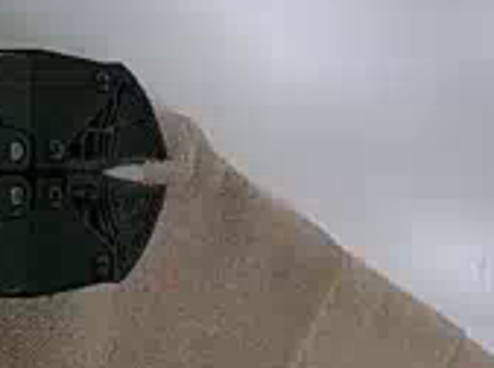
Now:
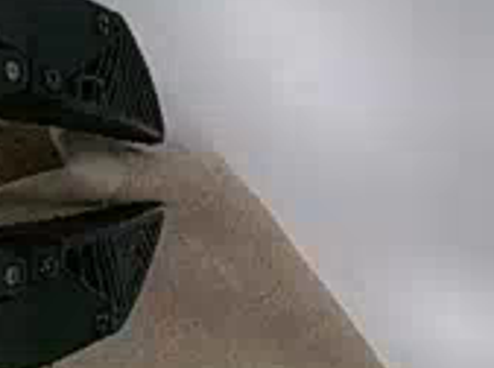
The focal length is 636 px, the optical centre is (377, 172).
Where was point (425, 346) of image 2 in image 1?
[459, 202]
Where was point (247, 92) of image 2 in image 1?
out of view
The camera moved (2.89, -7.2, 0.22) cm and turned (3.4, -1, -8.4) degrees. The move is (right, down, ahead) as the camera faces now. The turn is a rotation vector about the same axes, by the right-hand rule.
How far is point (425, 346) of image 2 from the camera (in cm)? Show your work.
Match in image 1: (459, 202)
Lens distortion: small
Corrected for the turn = (459, 202) rotated by (-3.4, 1, 8.4) degrees = (463, 253)
Disparity in y = 253 - 346 = -93 px
Pixels from centre = 253 - 172 = 81 px
Depth = (focal length * move down - pixels from centre * move ahead) / disparity = (636 * (-7.2) - 81 * 0.22) / (-93) = (-4579.2 - 17.82) / (-93) = -4597.02 / (-93) = 49.4 cm
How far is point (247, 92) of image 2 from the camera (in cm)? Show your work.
Match in image 1: out of view, so can't triangulate
Estimated depth ~ 29.2 cm
